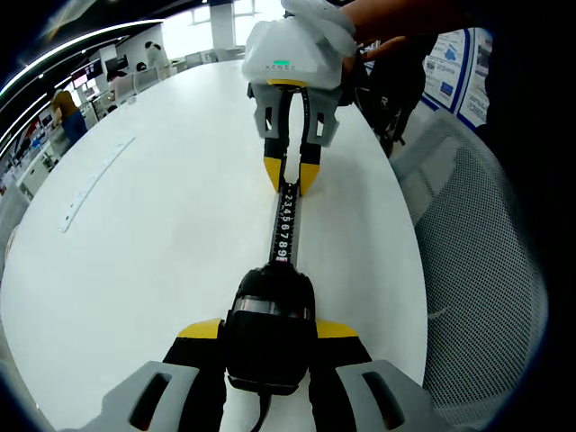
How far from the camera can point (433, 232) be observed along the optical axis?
20.8 centimetres

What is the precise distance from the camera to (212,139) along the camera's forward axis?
1.026ft

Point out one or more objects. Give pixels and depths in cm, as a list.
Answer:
- black tape measure case (270, 324): 7.7 cm
- blade (283, 223): 20.3 cm

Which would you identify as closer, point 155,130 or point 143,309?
point 143,309

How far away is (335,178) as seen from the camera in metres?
0.258

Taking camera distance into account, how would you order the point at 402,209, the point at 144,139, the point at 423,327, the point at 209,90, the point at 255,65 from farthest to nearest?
the point at 209,90, the point at 144,139, the point at 402,209, the point at 423,327, the point at 255,65

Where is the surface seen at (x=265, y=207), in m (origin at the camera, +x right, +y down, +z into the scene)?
(-0.013, -0.025, 0.225)

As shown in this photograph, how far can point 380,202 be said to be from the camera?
0.238 metres

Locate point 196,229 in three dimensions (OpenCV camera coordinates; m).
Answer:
(-0.091, 0.001, 0.205)

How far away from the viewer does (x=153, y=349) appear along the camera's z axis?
129 mm

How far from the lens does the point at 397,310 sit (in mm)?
158

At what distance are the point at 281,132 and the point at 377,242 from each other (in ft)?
0.537

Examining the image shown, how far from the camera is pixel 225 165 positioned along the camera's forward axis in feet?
0.883

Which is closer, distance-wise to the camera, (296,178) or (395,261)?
(395,261)

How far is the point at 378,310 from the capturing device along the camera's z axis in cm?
15.9

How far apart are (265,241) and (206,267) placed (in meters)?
0.067

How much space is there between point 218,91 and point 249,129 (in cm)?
36.8

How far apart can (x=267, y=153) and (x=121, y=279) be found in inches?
8.90
